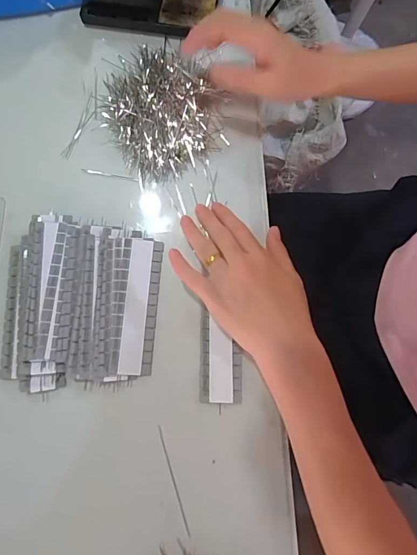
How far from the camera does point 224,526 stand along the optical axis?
0.380 metres

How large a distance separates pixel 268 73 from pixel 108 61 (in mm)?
197

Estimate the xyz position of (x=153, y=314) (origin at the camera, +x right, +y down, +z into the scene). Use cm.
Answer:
(-5.5, 3.0, 38.5)

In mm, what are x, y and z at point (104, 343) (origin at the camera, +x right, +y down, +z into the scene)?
(-99, 56, 373)

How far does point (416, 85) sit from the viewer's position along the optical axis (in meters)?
0.383

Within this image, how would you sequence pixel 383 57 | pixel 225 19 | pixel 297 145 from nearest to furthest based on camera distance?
pixel 225 19 < pixel 383 57 < pixel 297 145

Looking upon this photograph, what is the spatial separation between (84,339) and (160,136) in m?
0.218

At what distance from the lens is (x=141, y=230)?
1.278 feet

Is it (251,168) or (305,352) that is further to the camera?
(251,168)

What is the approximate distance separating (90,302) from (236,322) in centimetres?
14.2

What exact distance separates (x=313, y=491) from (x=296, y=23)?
88.3 centimetres

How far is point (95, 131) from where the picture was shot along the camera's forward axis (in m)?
0.394

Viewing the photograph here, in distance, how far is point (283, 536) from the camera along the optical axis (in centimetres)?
38.4

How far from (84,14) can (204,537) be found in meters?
0.545

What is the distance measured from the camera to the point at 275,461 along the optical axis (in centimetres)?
39.1

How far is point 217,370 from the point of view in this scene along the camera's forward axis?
1.259 feet

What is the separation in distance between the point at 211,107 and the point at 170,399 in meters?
0.305

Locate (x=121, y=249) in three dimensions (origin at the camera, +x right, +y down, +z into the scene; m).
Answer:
(-0.088, -0.032, 0.380)

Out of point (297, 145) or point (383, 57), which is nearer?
point (383, 57)

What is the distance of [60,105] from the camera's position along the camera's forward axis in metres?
0.404

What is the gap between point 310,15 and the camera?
2.509 feet

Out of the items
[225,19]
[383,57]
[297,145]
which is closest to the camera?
[225,19]

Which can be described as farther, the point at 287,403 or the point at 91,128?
the point at 91,128
